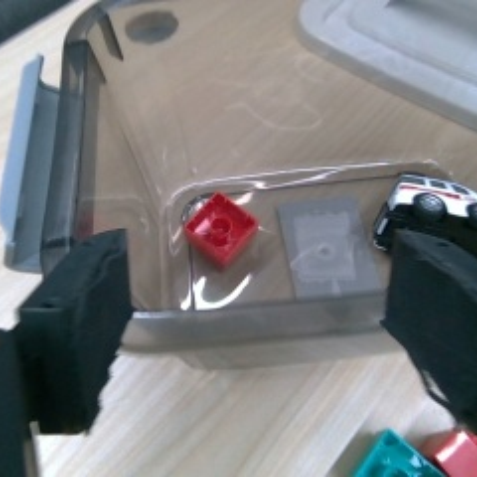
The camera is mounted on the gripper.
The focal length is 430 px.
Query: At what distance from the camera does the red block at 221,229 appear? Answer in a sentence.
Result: Looking through the camera, the red block at 221,229 is about 10.1in away.
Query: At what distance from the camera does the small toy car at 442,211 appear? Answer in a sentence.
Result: Looking through the camera, the small toy car at 442,211 is about 8.9in away.
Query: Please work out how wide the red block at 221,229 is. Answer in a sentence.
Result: In reality, the red block at 221,229 is 1.4in wide.
